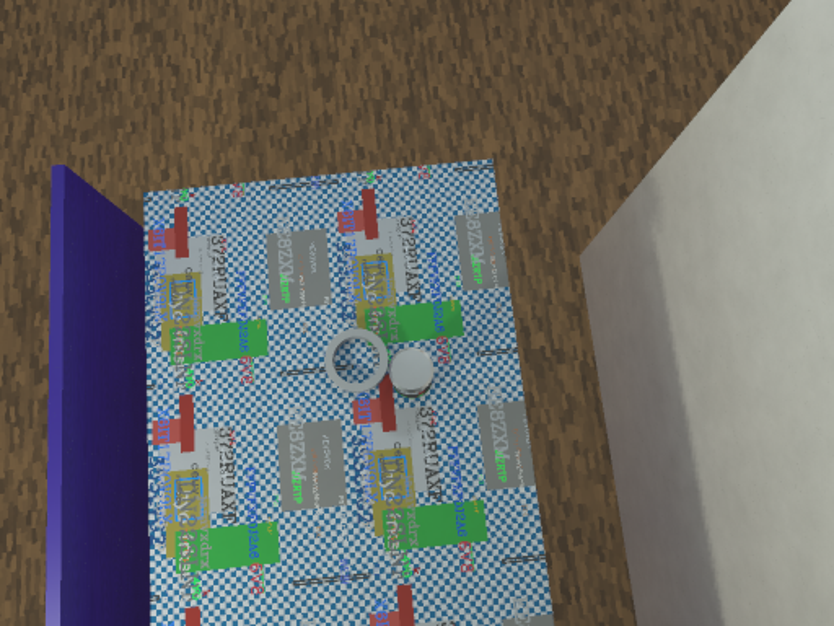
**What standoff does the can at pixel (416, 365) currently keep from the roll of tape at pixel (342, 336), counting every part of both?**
roughly 0.4 inches

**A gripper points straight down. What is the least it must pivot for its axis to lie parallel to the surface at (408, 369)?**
roughly 90°

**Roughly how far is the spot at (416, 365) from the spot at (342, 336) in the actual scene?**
roughly 6.5 inches

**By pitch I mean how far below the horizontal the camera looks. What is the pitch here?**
roughly 78°

